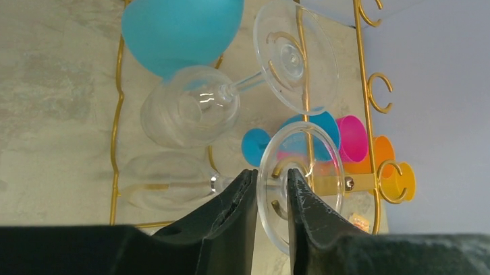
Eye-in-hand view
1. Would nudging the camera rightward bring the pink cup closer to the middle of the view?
yes
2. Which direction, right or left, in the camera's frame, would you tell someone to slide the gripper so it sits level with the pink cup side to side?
right
